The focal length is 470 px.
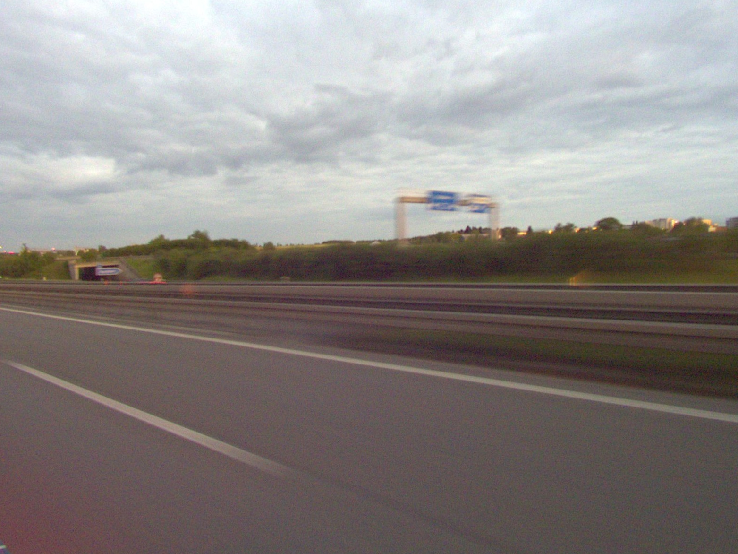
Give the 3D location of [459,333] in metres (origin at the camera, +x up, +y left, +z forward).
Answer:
(-0.94, -1.55, 8.26)

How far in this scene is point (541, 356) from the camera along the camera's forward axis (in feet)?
25.9

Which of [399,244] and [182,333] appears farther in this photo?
[399,244]

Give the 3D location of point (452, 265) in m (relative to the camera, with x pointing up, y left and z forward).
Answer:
(0.98, -7.17, 41.46)

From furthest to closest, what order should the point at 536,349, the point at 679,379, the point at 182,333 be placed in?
1. the point at 182,333
2. the point at 536,349
3. the point at 679,379

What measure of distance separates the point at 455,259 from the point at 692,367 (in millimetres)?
34661

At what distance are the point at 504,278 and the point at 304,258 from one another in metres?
26.7

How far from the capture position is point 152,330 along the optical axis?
13580 millimetres

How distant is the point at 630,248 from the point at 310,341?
2927 centimetres

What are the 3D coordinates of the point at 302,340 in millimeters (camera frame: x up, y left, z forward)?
(-1438, 1567, 10996)

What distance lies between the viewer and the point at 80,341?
11.3m

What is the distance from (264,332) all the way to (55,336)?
19.8 ft

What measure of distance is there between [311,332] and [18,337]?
26.5 ft

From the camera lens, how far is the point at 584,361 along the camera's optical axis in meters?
7.49

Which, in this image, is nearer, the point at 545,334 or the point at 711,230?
the point at 545,334

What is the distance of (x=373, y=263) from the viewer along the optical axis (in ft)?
165

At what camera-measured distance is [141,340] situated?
1134 centimetres

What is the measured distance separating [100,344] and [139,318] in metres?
7.30

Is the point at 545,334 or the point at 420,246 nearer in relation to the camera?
the point at 545,334

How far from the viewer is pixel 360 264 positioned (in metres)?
47.9

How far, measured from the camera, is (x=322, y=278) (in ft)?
180

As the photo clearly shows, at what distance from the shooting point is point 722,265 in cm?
3128

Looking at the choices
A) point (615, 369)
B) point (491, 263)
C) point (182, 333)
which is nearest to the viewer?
point (615, 369)
